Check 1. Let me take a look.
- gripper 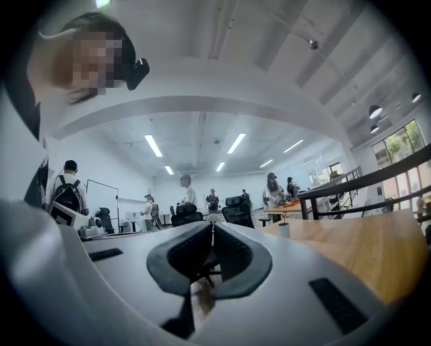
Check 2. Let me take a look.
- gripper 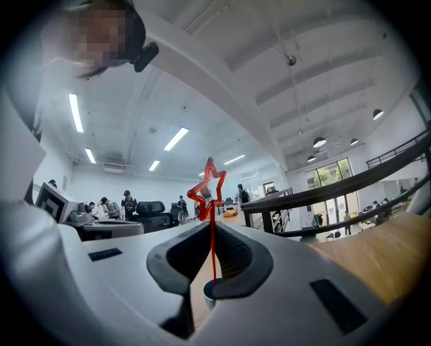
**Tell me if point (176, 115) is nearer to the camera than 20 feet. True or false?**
true

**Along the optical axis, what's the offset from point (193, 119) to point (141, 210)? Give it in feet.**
-7.5

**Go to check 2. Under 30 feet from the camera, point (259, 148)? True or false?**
true

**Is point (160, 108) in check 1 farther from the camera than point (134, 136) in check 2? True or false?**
false

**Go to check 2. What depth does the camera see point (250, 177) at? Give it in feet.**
18.8

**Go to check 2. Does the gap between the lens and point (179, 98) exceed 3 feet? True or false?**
true

